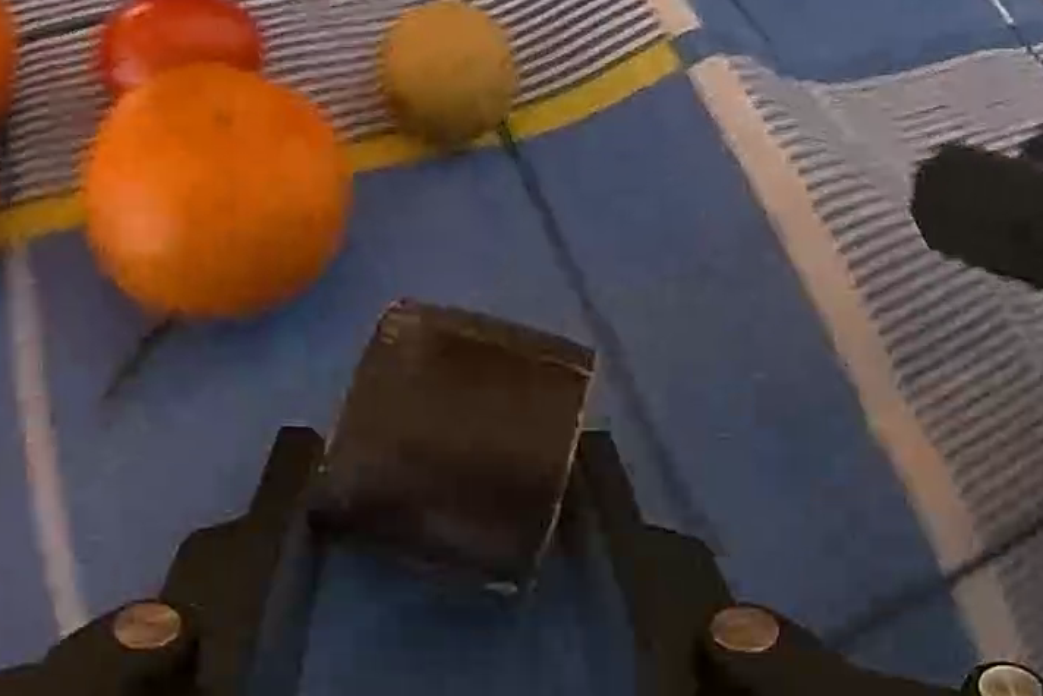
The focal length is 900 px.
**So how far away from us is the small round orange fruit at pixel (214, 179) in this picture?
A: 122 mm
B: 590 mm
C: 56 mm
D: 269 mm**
A: 122 mm

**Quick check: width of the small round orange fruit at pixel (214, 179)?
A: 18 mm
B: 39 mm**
B: 39 mm

